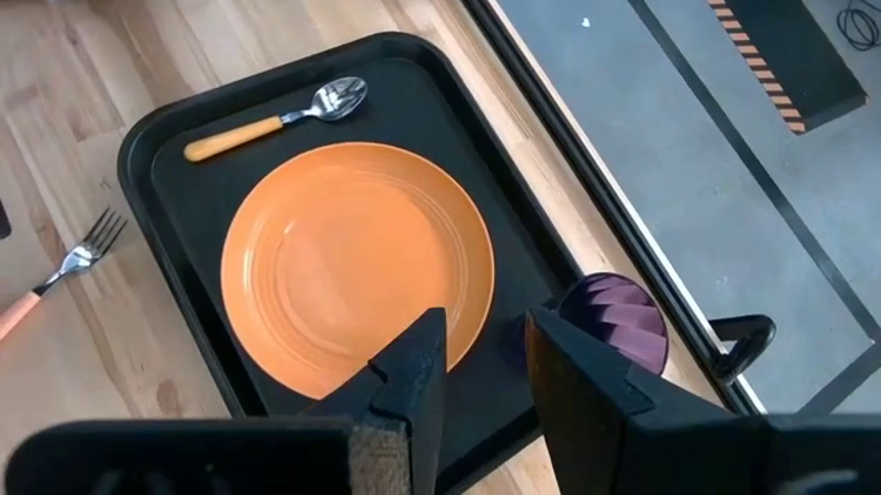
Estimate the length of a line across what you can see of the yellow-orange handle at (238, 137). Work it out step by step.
Actual span: about 9.8 cm
Endpoints: (184, 155), (281, 123)
Apparent span = sqrt((281 - 184)^2 + (155 - 123)^2) = 102 px
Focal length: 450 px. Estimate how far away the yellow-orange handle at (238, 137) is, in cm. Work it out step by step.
Distance from the camera = focal length * actual span / apparent span = 450 * 9.8 / 102 = 43.2 cm
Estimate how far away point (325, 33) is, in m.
0.513
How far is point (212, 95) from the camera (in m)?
0.445
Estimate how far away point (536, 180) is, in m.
0.520
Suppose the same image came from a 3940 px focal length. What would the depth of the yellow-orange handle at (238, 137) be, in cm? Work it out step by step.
Distance from the camera = focal length * actual span / apparent span = 3940 * 9.8 / 102 = 378.5 cm
